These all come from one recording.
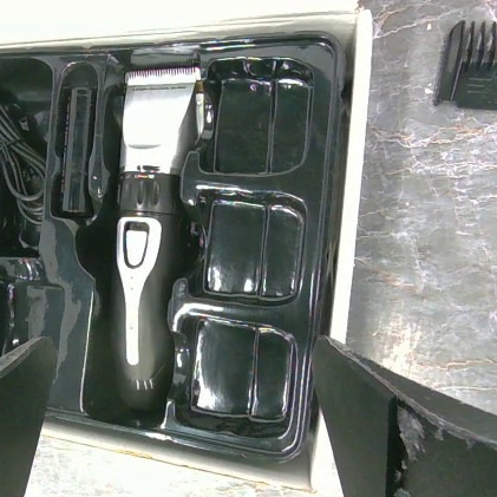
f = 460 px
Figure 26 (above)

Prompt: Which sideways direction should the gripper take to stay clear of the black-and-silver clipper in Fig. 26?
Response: right

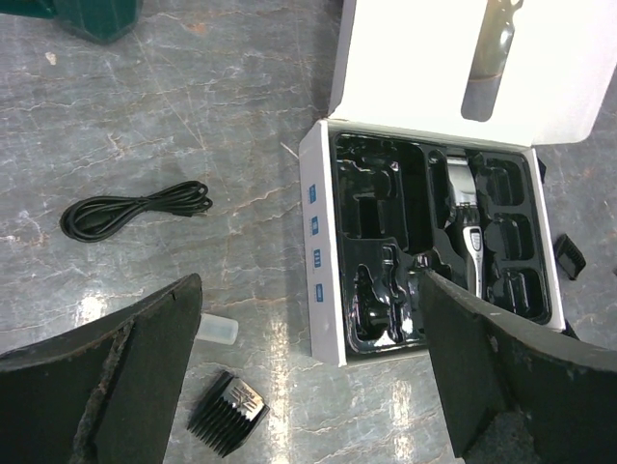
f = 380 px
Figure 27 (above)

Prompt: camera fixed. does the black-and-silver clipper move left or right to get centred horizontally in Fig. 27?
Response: left

